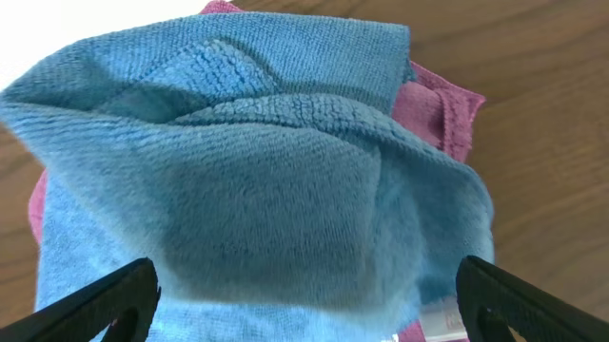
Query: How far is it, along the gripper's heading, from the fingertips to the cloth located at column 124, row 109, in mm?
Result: 45
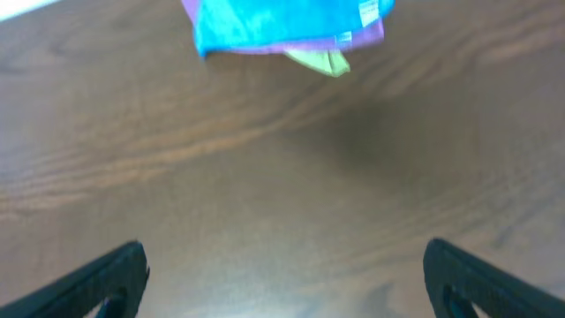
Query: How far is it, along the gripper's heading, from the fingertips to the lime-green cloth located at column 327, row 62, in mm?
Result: 274
